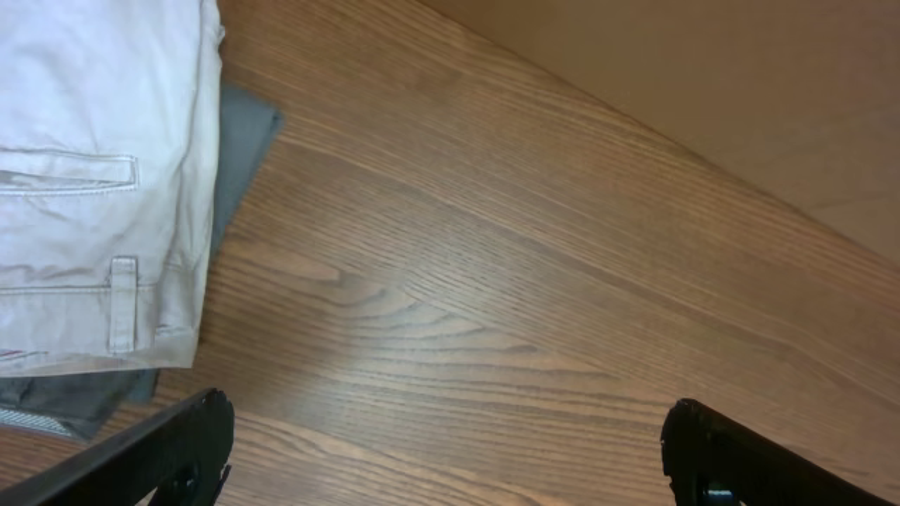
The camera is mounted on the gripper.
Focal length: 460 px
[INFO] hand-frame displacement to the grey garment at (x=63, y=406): 9.4 inches left, 5.3 inches down, 5.4 inches forward
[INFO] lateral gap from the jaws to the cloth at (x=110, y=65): 8.0 inches left
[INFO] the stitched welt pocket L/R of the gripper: left
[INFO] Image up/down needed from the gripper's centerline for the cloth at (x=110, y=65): up
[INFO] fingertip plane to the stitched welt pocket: 7.1 inches
